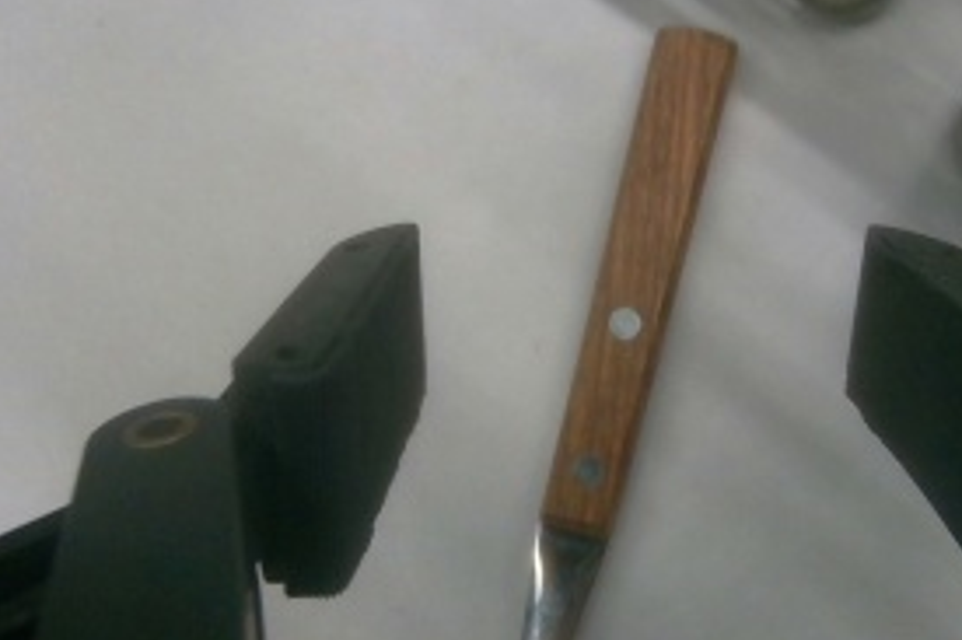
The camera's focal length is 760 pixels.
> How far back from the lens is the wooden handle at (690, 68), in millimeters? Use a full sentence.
The wooden handle at (690, 68) sits 149mm from the camera.
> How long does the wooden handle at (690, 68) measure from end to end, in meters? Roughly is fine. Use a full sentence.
Taking its longest dimension, the wooden handle at (690, 68) measures about 0.10m.
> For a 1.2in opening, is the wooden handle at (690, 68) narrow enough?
Yes
